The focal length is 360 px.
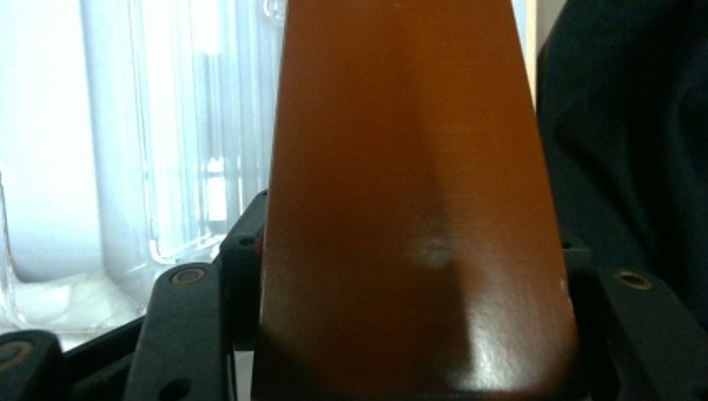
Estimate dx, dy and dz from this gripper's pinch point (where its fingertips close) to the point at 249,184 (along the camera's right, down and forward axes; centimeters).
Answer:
(-6.5, -1.1, 8.1)

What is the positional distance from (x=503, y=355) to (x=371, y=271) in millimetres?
27

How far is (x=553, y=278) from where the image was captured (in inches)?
2.64

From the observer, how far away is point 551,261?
6.8cm

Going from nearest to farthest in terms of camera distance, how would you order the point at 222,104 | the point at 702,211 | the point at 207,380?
the point at 207,380
the point at 222,104
the point at 702,211

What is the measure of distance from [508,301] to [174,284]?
0.063 meters

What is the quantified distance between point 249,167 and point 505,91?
0.472 ft

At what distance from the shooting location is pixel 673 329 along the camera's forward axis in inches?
2.25

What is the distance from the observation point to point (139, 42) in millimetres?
188

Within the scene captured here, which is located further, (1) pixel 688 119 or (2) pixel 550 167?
(2) pixel 550 167

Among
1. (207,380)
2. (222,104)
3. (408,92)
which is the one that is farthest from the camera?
(222,104)

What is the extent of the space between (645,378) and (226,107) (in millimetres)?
191

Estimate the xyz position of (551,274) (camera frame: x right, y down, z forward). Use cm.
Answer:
(3.7, 1.4, 6.7)

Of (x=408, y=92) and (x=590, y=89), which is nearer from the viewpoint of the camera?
(x=408, y=92)

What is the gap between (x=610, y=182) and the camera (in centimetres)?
24.5

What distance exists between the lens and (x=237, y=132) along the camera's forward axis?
0.624 ft

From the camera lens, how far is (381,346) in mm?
65

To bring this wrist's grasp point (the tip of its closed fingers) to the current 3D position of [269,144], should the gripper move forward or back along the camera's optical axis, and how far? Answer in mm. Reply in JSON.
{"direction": "forward", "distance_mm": 78}

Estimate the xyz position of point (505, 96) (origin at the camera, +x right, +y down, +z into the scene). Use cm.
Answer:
(3.3, -2.3, 7.8)

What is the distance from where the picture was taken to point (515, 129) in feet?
0.248

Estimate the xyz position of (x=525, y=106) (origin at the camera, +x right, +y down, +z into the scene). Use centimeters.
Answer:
(3.7, -2.0, 7.7)

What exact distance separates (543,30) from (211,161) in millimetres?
236

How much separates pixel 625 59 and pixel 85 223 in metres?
0.348

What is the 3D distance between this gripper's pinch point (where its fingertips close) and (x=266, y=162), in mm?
100

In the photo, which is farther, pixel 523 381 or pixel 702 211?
pixel 702 211

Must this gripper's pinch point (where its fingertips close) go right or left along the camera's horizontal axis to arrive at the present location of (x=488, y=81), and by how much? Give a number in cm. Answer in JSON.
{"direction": "right", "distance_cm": 1.9}

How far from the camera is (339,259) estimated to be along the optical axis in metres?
0.068
